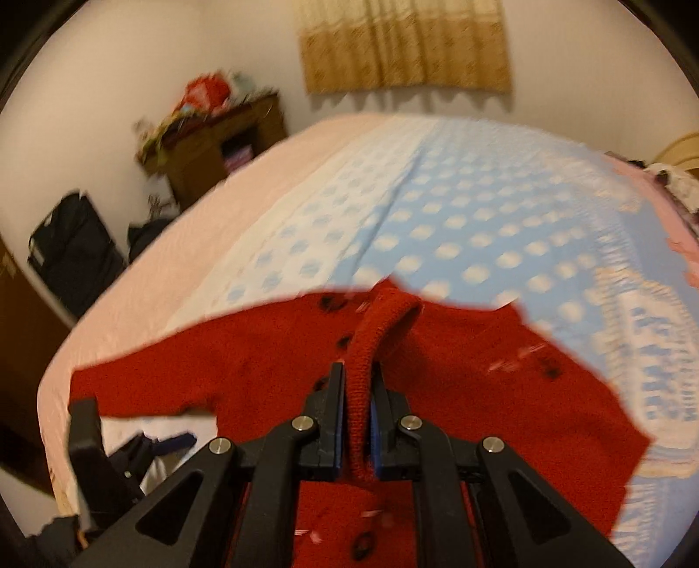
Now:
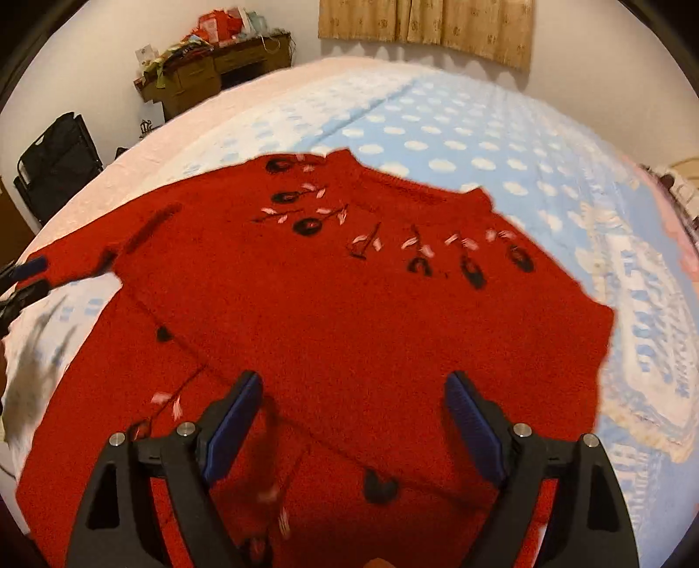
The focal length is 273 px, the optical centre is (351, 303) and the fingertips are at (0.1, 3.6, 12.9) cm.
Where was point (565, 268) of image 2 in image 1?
[583, 362]
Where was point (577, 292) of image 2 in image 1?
[594, 384]
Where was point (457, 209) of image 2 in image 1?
[494, 332]
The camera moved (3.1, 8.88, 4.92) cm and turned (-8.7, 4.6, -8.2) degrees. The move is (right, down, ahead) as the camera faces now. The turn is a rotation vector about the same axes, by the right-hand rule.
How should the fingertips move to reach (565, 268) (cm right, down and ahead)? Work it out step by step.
Match in image 1: (583, 362)
Lens distortion: too large to triangulate
Depth by eye: about 17.9 cm
Right of the camera: about 18.4 cm
Down from the camera: about -3.0 cm
From the fingertips = (right, down, depth) - fingertips = (18.4, -3.0, 17.9) - (0.1, 3.6, 12.9) = (18.3, -6.6, 5.0) cm
Would closing now pinch that exact spot? no
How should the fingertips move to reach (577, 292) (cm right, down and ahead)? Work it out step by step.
Match in image 1: (594, 384)
Lens distortion: too large to triangulate
Depth by eye: about 16.1 cm
Right of the camera: about 18.1 cm
Down from the camera: about -0.9 cm
From the fingertips = (right, down, depth) - fingertips = (18.1, -0.9, 16.1) - (0.1, 3.6, 12.9) = (18.0, -4.5, 3.2) cm
Would closing now pinch that exact spot? no
